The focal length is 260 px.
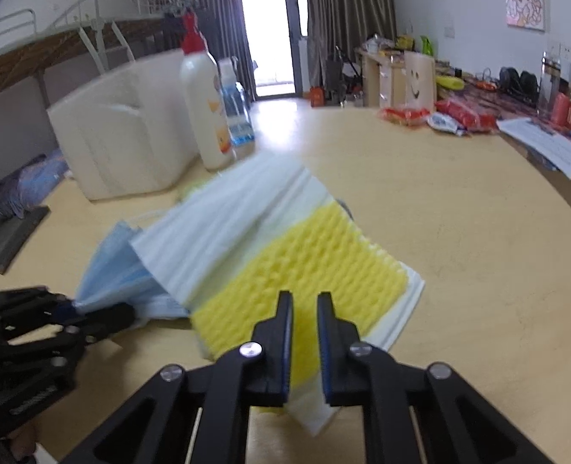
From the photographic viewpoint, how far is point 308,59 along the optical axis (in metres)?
2.923

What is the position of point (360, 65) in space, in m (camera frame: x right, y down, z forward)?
(0.823, -1.918, 2.475)

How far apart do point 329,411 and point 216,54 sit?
12.480 feet

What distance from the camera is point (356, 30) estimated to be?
2497mm

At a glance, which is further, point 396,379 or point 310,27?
point 310,27

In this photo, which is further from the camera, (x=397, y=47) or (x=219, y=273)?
(x=397, y=47)

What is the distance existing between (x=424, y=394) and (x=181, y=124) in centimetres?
35.7

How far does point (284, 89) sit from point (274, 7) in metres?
1.289

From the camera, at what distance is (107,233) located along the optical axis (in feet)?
0.833

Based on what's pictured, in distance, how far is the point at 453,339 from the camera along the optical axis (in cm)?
12.3

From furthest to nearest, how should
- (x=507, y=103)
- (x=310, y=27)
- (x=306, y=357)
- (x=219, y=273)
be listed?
(x=310, y=27)
(x=507, y=103)
(x=219, y=273)
(x=306, y=357)

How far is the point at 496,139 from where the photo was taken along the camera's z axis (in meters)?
0.320

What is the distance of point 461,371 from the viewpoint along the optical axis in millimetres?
107

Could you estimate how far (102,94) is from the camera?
0.206 meters

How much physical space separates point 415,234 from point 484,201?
107 millimetres

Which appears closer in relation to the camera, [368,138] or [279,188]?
[279,188]

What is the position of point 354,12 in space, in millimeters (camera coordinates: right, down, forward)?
(801, -2753, 2326)

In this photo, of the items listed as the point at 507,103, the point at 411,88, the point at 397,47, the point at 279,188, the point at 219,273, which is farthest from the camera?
the point at 397,47

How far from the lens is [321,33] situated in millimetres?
2564

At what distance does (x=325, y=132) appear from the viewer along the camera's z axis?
36.7 centimetres

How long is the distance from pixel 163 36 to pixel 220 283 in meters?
4.264

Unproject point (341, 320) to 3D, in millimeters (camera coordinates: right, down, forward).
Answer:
(22, 35, 99)

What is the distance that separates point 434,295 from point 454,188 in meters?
0.146
